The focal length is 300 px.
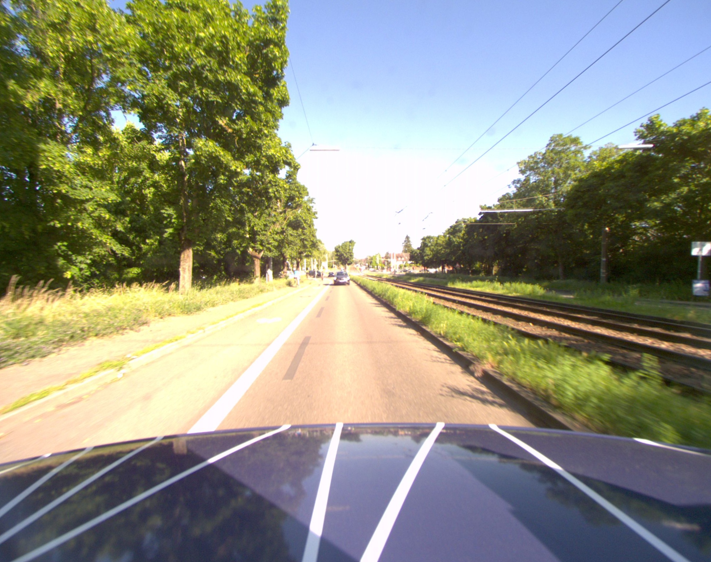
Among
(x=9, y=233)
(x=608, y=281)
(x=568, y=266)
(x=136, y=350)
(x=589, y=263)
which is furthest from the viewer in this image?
(x=568, y=266)

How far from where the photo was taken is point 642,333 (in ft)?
27.8

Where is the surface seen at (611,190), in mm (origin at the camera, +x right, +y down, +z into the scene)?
(16527, -5909, 20232)

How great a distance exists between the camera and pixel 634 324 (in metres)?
9.53

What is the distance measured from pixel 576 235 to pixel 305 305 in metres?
31.8

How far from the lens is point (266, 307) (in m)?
13.9

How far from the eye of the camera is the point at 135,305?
901 centimetres

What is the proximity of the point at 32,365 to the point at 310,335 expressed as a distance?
528 cm

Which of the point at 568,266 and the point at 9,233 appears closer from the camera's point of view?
the point at 9,233

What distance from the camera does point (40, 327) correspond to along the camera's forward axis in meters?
5.63

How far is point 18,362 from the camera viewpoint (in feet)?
15.0

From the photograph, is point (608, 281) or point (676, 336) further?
point (608, 281)

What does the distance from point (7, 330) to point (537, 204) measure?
37.0m

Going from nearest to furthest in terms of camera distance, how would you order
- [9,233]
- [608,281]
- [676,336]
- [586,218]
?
1. [676,336]
2. [9,233]
3. [586,218]
4. [608,281]

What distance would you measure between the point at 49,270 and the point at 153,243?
944cm

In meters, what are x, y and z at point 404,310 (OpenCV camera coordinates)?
(1.68, 1.03, 10.72)

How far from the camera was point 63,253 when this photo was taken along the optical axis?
981cm

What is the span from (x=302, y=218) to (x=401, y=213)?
332 inches

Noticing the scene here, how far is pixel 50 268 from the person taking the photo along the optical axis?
377 inches

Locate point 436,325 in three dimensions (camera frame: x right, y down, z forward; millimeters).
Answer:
(1903, 1070, 7339)

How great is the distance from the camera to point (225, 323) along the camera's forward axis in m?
9.15

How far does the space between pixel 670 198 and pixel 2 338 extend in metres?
27.9
